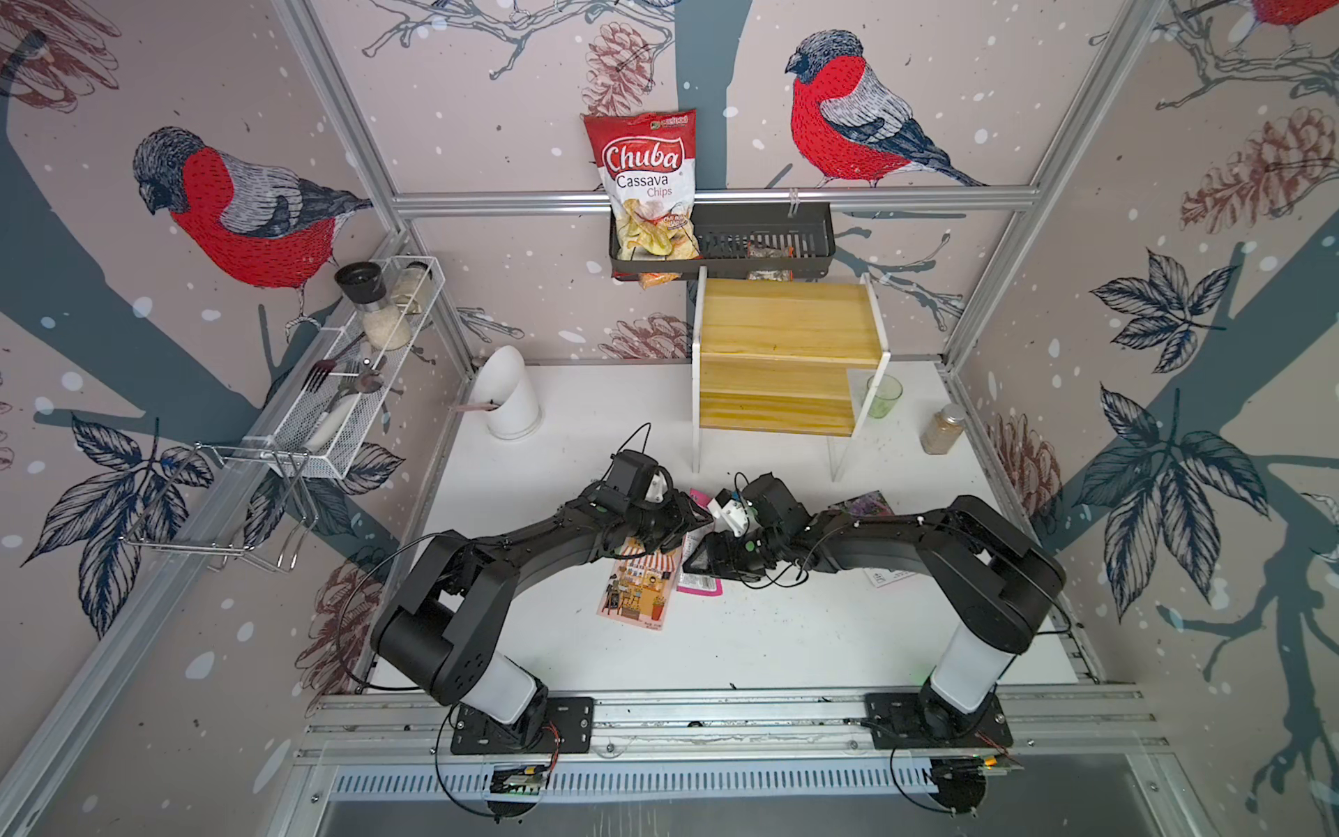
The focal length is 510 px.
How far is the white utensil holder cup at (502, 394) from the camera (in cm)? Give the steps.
Edge pixels: (487, 351), (518, 438)
Actual size ≈ 19.1 cm
Size in pixels = sqrt((518 - 487)^2 + (438 - 351)^2) = 92 px
Distance = focal length * actual size / size in pixels = 510 * 19.1 / 92 = 105.9 cm
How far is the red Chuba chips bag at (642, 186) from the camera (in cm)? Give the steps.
Edge pixels: (638, 112), (646, 260)
Actual size ≈ 23.6 cm
Size in pixels = sqrt((646 - 638)^2 + (260 - 112)^2) = 148 px
Distance = focal length * actual size / size in pixels = 510 * 23.6 / 148 = 81.3 cm
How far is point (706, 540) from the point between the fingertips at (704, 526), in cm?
7.0
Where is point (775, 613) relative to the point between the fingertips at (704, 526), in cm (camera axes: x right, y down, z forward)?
12.1, 14.2, -1.7
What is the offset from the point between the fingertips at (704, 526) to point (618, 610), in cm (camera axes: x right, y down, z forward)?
-14.4, 13.7, -1.8
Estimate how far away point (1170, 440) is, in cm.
71.8
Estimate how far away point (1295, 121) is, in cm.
56.1
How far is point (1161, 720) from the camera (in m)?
0.749
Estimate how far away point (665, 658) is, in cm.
82.5
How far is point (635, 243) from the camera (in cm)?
88.3
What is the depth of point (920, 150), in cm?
91.8
